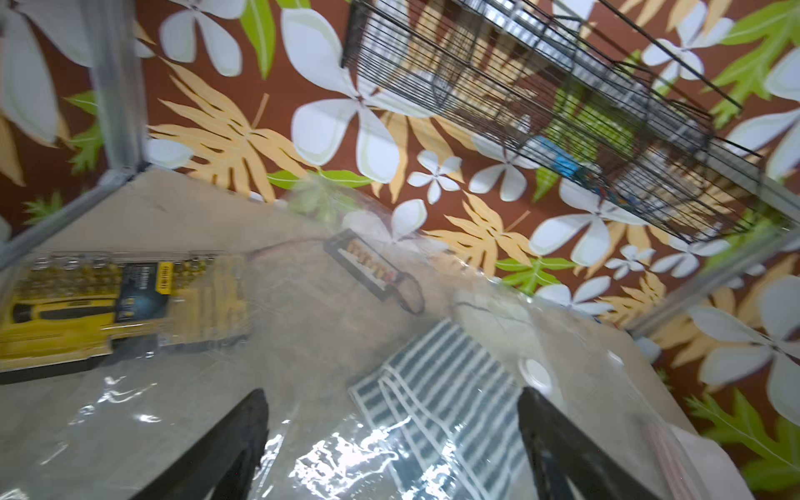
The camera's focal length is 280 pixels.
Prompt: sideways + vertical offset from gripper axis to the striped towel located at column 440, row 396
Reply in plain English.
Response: The sideways and vertical offset from the gripper's axis to the striped towel located at column 440, row 396 is 5.2 cm to the right and 22.0 cm down.

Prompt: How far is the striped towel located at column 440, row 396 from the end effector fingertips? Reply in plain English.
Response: The separation between the fingertips and the striped towel located at column 440, row 396 measures 27.9 cm.

